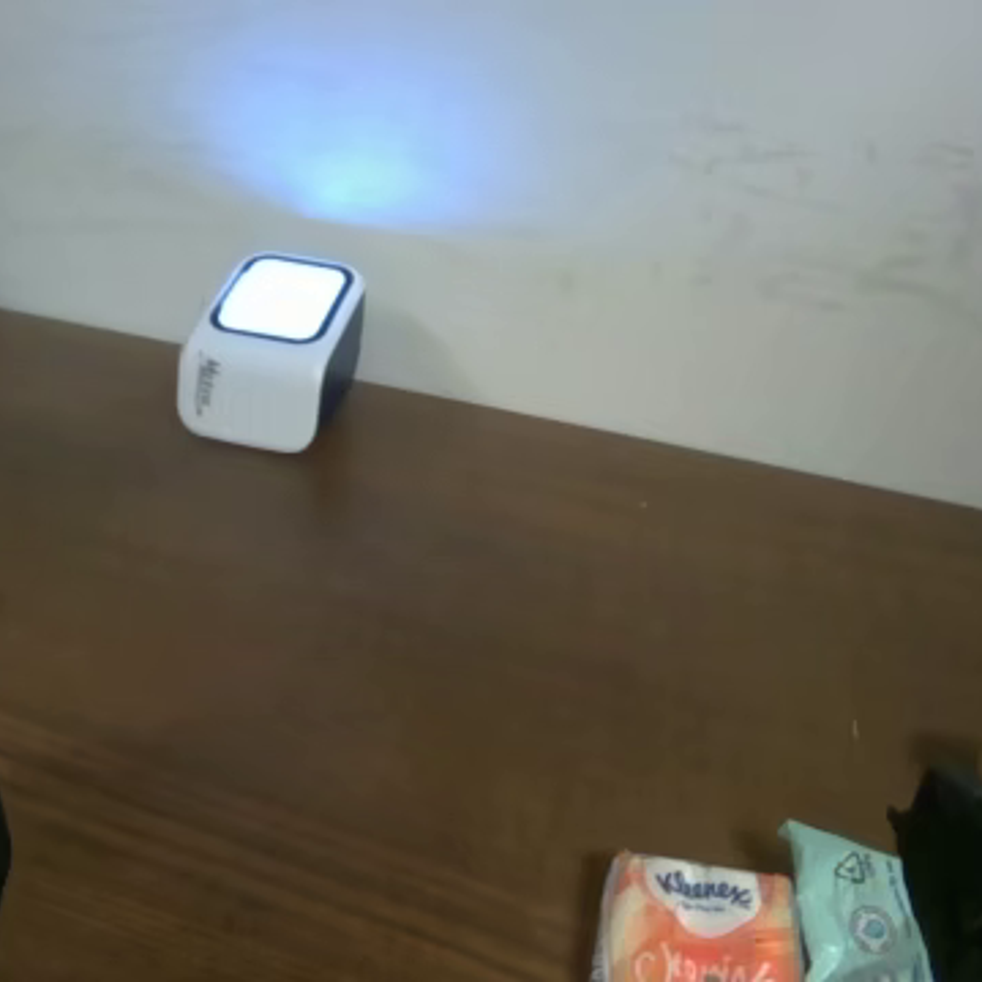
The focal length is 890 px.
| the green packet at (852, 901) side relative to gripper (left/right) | right |
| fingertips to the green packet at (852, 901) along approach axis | 4.6 inches |
